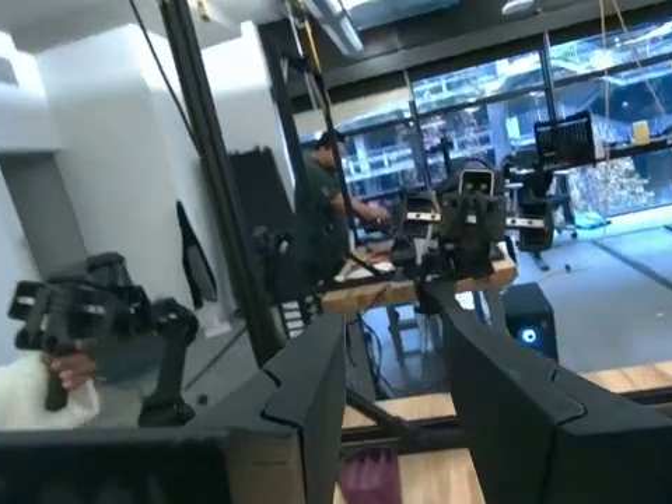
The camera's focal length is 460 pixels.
What's the depth to the spot at pixel (576, 242)?
15.7ft
Is the spot at pixel (545, 429) nearer than 0.1ft to the camera or not? Yes or no?
no
The spot at pixel (3, 217): less than 5.8ft from camera? Yes or no?
no
Depth of the spot at pixel (175, 156) minus depth of the spot at pixel (660, 345)?
6.4ft
